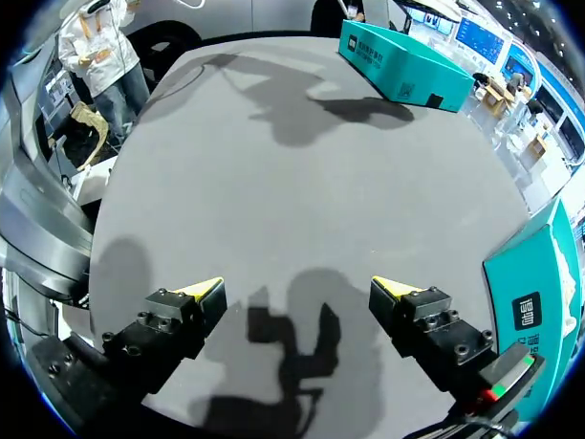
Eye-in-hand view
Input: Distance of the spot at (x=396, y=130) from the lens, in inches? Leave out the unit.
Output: 12.9
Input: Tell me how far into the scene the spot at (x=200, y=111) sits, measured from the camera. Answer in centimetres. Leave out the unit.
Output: 34.0
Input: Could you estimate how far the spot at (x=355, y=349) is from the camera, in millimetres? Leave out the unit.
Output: 176
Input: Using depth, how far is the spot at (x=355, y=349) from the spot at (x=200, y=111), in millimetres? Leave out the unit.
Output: 468
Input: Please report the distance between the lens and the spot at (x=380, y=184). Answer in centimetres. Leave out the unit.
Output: 26.9
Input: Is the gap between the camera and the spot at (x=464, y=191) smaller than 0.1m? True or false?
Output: False.
